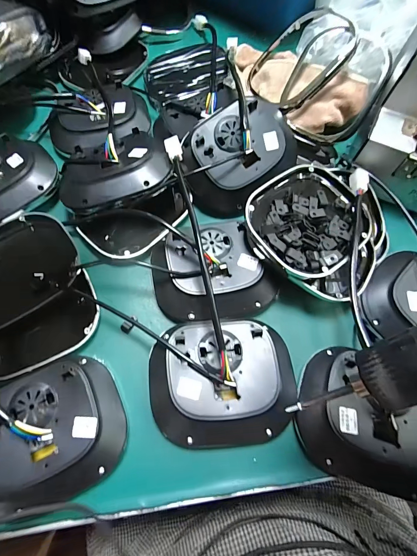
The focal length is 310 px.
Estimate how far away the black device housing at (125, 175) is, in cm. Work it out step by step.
Edges: (59, 198), (165, 151)
True span ~ 13.8 cm
Apparent span = sqrt((165 - 59)**2 + (198 - 151)**2) = 116 px
Depth = focal length * true span / apparent span = 310 * 13.8 / 116 = 36.9 cm
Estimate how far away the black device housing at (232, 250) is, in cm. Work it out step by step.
Edges: (152, 279), (278, 279)
True span ~ 14.1 cm
Apparent span = 278 - 152 = 126 px
Depth = focal length * true span / apparent span = 310 * 14.1 / 126 = 34.7 cm
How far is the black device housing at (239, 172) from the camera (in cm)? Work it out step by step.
Edges: (193, 199), (283, 116)
True span ~ 14.8 cm
Apparent span = sqrt((283 - 193)**2 + (199 - 116)**2) = 122 px
Depth = focal length * true span / apparent span = 310 * 14.8 / 122 = 37.6 cm
